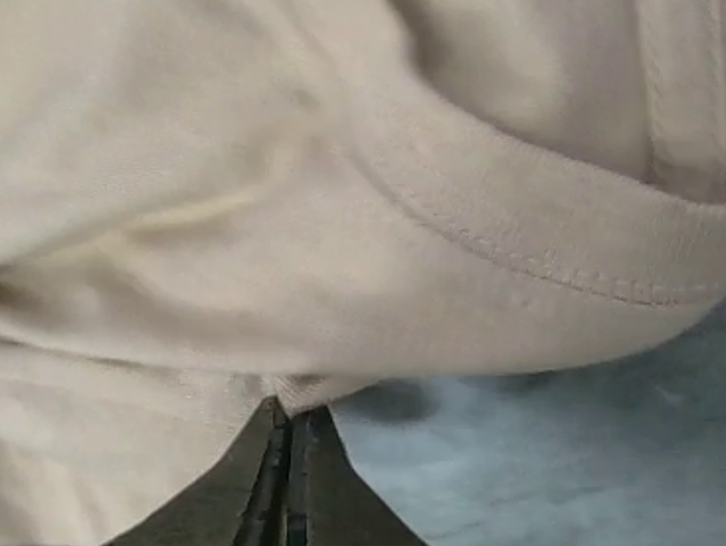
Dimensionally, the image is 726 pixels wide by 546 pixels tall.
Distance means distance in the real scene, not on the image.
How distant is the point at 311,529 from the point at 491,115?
0.075 metres

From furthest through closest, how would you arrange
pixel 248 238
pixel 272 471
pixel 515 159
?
pixel 248 238
pixel 515 159
pixel 272 471

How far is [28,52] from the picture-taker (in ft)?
0.546

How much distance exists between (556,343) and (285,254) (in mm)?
52

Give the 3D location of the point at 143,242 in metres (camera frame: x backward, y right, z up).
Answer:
(-0.168, -0.048, 0.007)

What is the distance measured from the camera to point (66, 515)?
0.697 feet

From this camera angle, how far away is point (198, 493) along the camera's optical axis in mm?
95

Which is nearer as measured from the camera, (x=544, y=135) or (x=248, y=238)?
(x=544, y=135)

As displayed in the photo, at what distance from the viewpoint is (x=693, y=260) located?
117 mm

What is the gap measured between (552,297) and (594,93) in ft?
0.106

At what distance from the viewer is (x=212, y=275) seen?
157mm

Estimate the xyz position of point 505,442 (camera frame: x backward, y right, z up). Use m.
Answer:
(-0.158, 0.029, -0.034)

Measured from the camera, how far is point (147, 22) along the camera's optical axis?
0.150 meters

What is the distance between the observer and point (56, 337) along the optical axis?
0.573 ft

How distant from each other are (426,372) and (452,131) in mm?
43

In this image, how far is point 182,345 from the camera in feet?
0.520

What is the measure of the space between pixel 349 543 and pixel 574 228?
0.211 ft

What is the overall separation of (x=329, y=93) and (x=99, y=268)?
70 millimetres

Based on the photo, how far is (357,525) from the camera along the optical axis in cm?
8.5

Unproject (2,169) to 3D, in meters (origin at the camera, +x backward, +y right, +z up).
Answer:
(-0.176, -0.083, 0.024)

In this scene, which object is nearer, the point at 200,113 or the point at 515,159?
the point at 515,159

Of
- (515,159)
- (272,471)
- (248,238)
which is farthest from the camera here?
(248,238)

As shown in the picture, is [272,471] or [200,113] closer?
[272,471]
